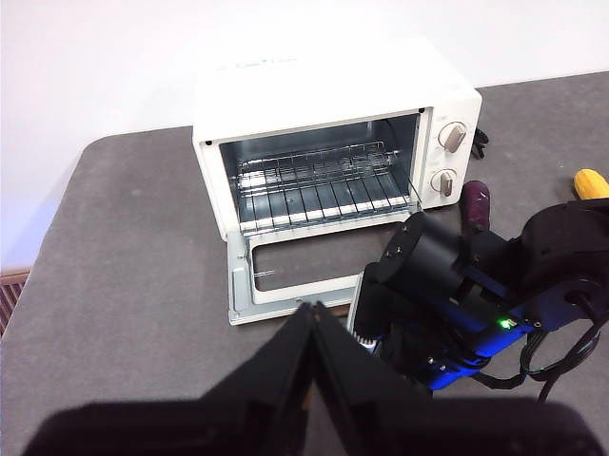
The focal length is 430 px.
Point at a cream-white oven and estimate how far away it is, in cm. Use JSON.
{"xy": [316, 146], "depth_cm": 76.0}
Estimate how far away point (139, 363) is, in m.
0.531
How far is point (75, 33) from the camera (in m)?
0.784
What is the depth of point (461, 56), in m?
0.915
